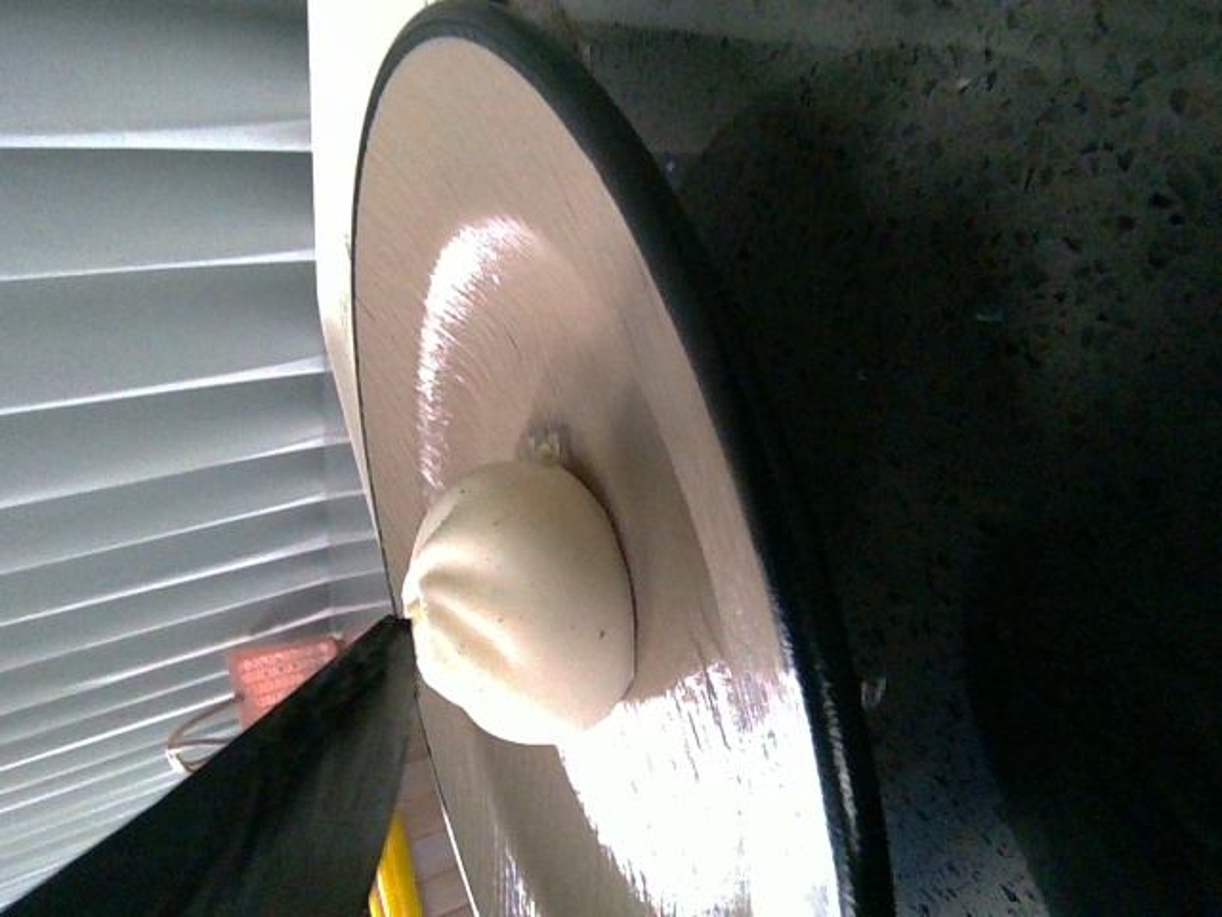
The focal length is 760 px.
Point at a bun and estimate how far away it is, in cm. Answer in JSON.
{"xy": [526, 602], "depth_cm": 12.9}
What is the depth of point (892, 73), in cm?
9.5
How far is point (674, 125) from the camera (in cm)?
14.0
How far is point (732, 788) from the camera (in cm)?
12.4
